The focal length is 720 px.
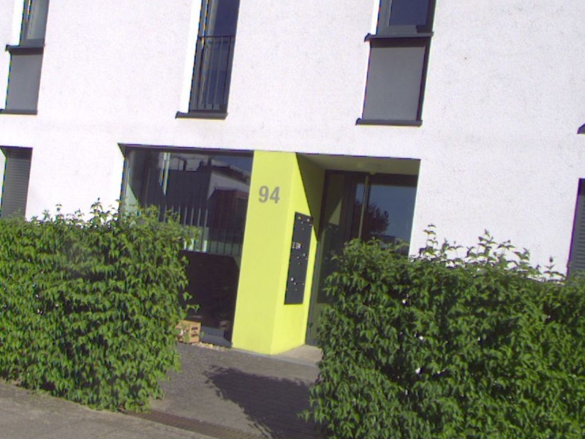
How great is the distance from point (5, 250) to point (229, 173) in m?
7.87

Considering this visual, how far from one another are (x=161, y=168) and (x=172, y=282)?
18.8 feet

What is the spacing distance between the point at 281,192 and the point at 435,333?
4488 mm

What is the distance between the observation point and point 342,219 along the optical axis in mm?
12122

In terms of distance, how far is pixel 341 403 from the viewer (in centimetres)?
504

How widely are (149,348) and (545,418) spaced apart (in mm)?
2828

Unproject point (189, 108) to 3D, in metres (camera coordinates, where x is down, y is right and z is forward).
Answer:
(-1.45, -1.42, 9.81)

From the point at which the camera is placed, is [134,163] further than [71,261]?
Yes

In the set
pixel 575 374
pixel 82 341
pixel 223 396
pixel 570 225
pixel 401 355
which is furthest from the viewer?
pixel 570 225

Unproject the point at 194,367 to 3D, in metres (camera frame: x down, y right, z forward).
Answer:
(1.54, -1.07, 7.68)

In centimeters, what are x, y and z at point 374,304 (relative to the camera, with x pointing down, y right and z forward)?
(56, 53, 505)

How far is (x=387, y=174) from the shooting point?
32.8 feet

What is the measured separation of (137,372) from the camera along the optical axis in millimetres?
5539

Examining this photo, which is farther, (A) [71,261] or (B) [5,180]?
(B) [5,180]

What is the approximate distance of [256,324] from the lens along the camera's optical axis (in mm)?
9036

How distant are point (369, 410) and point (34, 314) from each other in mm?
2870

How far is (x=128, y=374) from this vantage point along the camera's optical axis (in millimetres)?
5495

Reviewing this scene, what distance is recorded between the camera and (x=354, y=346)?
505 centimetres

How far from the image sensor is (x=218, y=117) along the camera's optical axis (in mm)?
9369

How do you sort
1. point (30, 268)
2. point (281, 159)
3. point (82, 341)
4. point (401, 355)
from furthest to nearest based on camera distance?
point (281, 159) → point (30, 268) → point (82, 341) → point (401, 355)

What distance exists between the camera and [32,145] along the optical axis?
1039cm

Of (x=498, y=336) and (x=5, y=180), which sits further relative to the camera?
(x=5, y=180)

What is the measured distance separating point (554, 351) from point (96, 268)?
3205 mm
